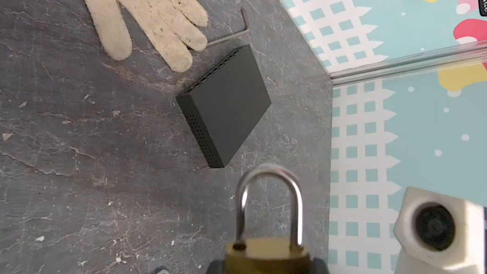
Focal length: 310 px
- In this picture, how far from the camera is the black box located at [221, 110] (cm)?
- 40.2 centimetres
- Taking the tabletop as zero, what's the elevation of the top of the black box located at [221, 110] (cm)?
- 2.6 centimetres
